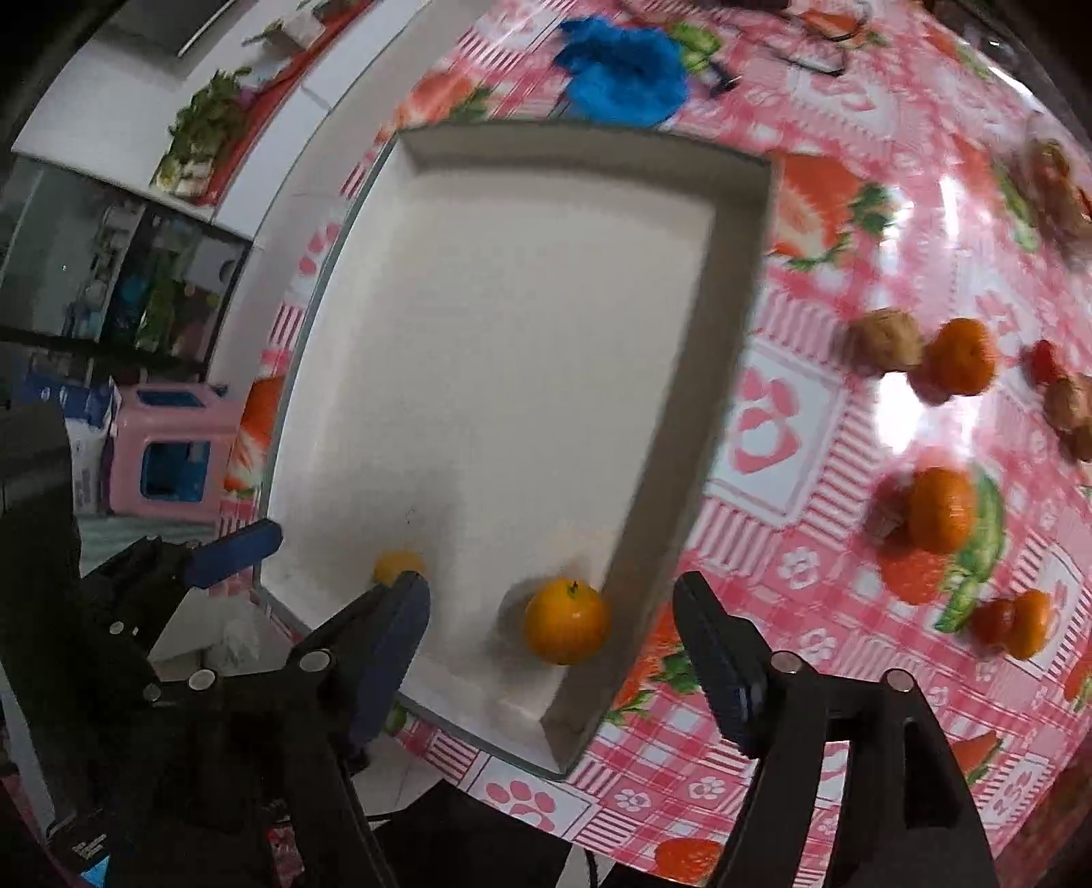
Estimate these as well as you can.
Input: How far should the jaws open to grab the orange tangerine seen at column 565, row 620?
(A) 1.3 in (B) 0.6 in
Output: A
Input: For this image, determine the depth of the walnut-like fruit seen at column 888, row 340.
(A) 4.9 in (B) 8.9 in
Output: A
